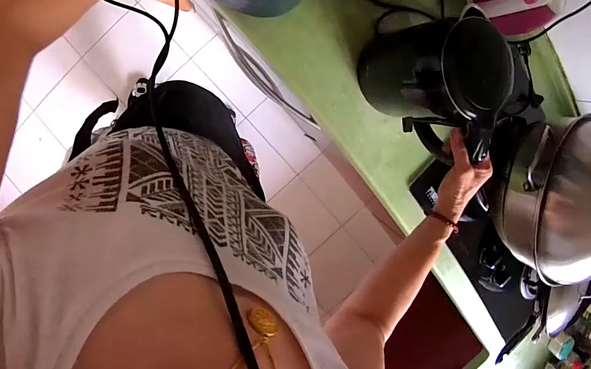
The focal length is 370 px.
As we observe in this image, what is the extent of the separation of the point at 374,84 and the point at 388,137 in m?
0.103

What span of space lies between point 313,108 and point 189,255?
1.555 feet

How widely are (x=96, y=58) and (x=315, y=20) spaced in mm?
945

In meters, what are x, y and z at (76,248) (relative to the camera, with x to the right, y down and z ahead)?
(-0.110, 0.036, 0.161)

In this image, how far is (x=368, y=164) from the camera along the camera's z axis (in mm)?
680

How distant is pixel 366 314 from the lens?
0.445 meters

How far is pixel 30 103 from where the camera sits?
1090 millimetres

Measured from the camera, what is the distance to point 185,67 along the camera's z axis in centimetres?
118.7

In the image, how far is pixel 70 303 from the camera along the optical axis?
13.3 cm

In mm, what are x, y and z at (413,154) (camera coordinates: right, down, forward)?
(234, -52, 689)

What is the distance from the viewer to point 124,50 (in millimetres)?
1135

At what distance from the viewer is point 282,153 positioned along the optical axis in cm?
138.1

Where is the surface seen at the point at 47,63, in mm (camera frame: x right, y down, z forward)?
(-866, -416, 1019)

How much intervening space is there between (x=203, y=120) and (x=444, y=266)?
0.619 m

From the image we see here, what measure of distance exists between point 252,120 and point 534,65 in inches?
38.45

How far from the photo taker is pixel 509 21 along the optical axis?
52.5cm

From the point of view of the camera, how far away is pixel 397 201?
28.28 inches
